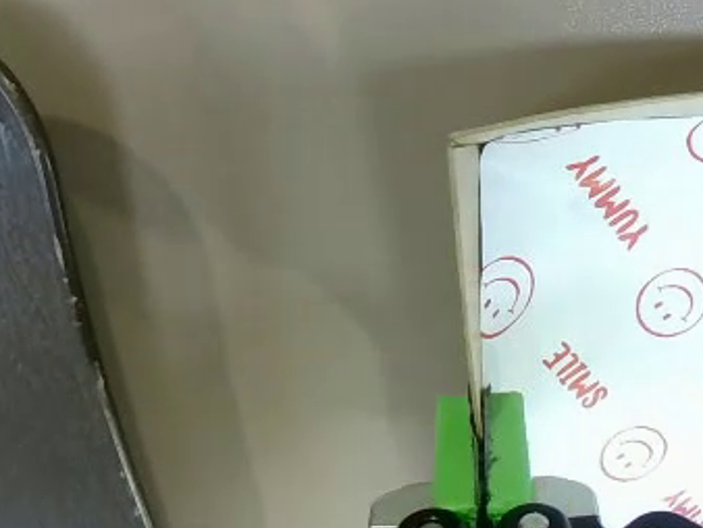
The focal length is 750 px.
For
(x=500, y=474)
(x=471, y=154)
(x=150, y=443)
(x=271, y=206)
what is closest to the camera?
(x=500, y=474)

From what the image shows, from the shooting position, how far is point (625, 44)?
0.469 feet

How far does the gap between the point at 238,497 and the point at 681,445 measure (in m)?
0.117

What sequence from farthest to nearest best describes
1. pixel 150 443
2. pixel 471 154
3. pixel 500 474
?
pixel 150 443 → pixel 471 154 → pixel 500 474

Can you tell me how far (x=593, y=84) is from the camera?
147 millimetres

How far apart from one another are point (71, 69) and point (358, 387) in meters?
0.099

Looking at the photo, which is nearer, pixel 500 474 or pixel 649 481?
pixel 500 474

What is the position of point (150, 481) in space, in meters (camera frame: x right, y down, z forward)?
(-0.056, 0.060, 0.198)

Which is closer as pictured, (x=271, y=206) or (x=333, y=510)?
(x=271, y=206)

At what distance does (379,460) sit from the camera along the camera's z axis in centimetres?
19.0

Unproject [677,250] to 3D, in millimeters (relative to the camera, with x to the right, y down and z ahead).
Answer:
(70, -2, 152)

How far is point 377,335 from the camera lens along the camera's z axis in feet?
0.572

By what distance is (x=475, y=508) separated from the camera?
11.0 centimetres

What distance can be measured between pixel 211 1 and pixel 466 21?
53mm

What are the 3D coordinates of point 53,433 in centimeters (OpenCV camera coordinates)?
(-8.1, 4.6, 18.9)

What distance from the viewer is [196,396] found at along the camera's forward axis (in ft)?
0.607

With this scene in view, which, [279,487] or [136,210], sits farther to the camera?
[279,487]

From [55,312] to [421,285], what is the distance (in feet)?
0.290

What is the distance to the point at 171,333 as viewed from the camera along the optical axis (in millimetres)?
178

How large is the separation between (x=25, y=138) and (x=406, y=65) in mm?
80

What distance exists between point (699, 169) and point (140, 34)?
12.1cm

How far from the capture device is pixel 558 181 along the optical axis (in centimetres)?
14.7

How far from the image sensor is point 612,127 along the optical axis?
141 mm
